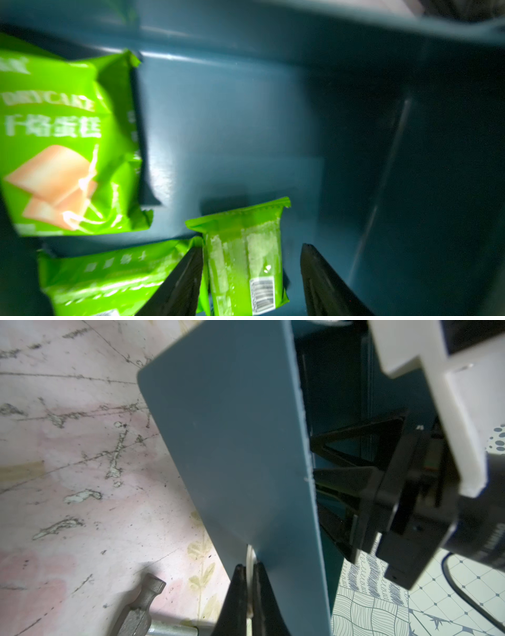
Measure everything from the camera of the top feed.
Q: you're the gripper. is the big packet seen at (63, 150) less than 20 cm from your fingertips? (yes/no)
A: Yes.
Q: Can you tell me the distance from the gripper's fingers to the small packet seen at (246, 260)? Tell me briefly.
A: The small packet seen at (246, 260) lies roughly 0.6 cm from the fingertips.
